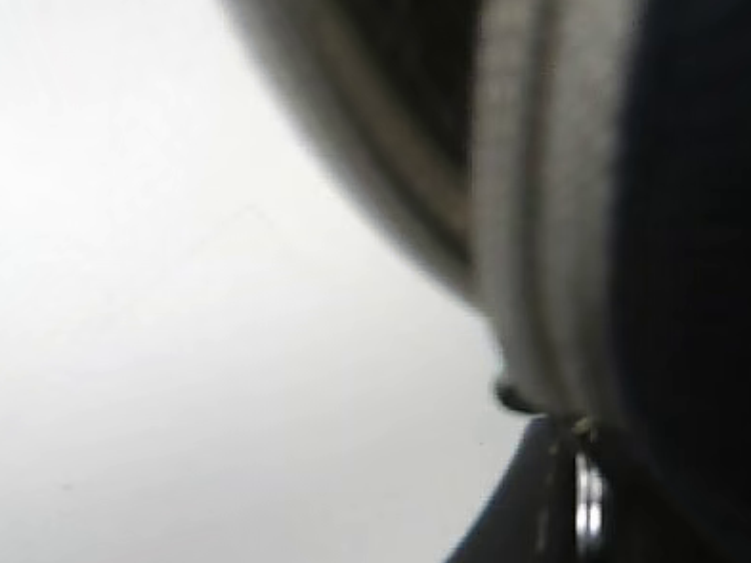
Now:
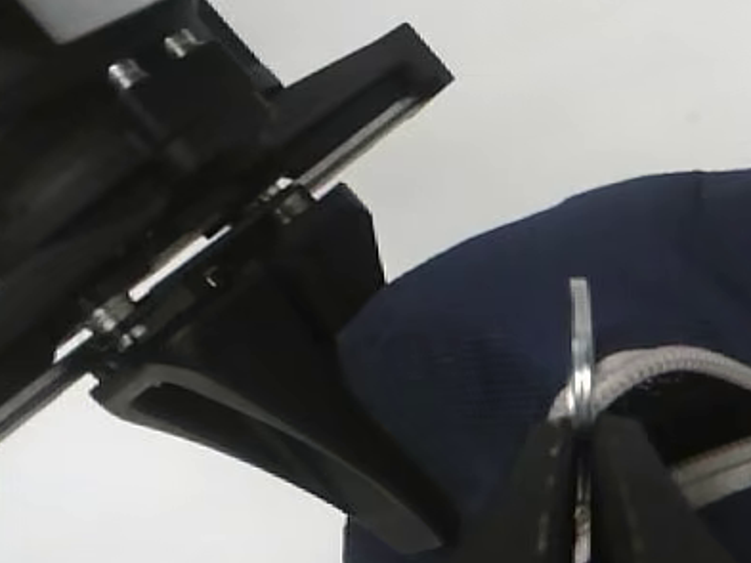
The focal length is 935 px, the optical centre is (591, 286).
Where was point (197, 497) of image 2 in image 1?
[269, 141]
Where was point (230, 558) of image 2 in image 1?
[314, 220]
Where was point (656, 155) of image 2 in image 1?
out of view
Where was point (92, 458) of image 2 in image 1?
[125, 100]
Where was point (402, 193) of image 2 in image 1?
out of view
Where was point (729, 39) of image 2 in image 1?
out of view
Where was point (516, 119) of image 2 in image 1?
out of view
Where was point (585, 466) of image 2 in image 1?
on the gripper
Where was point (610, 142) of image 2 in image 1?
out of view
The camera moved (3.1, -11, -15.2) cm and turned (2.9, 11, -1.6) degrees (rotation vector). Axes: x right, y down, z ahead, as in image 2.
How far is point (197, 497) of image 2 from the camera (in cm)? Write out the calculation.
Match in image 1: (269, 141)
Lens distortion: small
Without the rotation = (269, 141) rotated by (-2.9, -11, 1.6) degrees = (58, 166)
Parallax in y = 166 - 497 = -331 px
Pixels from centre = 166 - 286 = -120 px
Depth = (focal length × move down - pixels from centre × move ahead) / parallax = (935 × (-11) - (-120) × (-15.2)) / (-331) = (-10285 - 1824) / (-331) = -12109 / (-331) = 36.6 cm
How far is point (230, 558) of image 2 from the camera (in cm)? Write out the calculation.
Match in image 1: (314, 220)
Lens distortion: small
Without the rotation = (314, 220) rotated by (-2.9, -11, 1.6) degrees = (107, 253)
Parallax in y = 253 - 558 = -305 px
Pixels from centre = 253 - 286 = -33 px
Depth = (focal length × move down - pixels from centre × move ahead) / parallax = (935 × (-11) - (-33) × (-15.2)) / (-305) = (-10285 - 501.6) / (-305) = -10786.6 / (-305) = 35.4 cm
